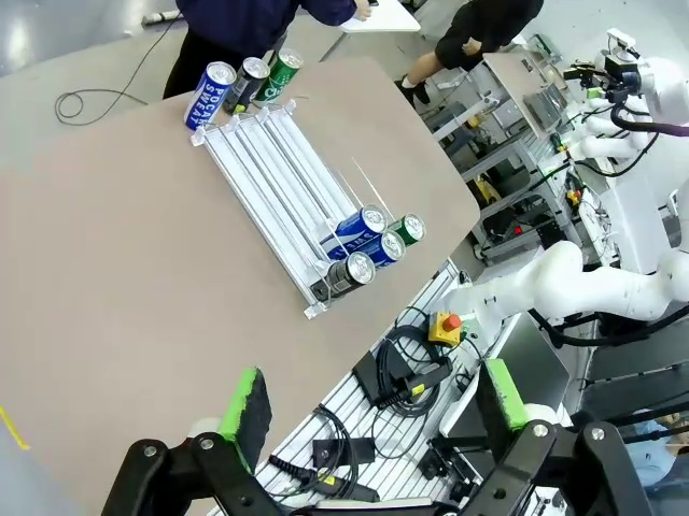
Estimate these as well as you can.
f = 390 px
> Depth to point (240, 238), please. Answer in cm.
Roughly 63.1 cm.
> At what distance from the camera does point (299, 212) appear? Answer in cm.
It's 71.0 cm away.
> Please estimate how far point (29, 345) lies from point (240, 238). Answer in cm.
37.6 cm or so.
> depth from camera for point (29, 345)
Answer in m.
0.386 m, roughly.
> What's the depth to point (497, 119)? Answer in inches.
About 124.9 in.
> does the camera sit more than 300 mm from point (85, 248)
yes
